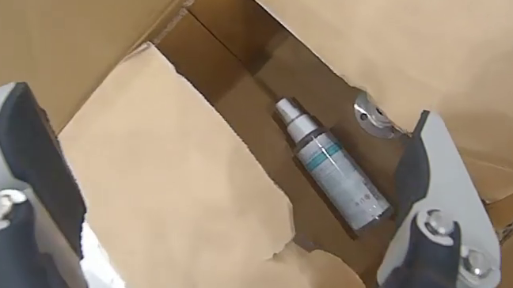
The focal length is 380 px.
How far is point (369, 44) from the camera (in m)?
0.242
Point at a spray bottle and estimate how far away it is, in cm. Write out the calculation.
Pixel: (336, 177)
Endpoints: (280, 99), (375, 223)
Span in pixels = √((375 − 280)² + (223 − 99)²) = 156 px
True span ≈ 13.7 cm
Depth = focal length × true span / span in pixels = 380 × 13.7 / 156 = 33.4 cm
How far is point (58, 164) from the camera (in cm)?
10.4
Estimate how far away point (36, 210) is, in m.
0.080
